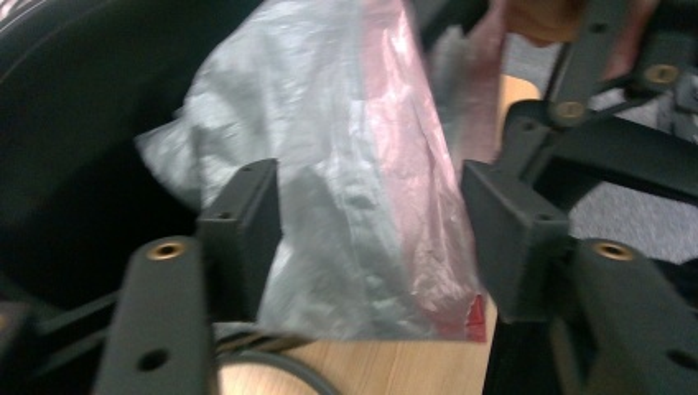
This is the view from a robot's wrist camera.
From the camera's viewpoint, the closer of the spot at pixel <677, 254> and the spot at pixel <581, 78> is the spot at pixel <581, 78>.
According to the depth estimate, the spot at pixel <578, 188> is 48.7 centimeters from the camera.
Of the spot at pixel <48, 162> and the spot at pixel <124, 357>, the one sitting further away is the spot at pixel <48, 162>.
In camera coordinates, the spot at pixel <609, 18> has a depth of 11.0 centimeters.
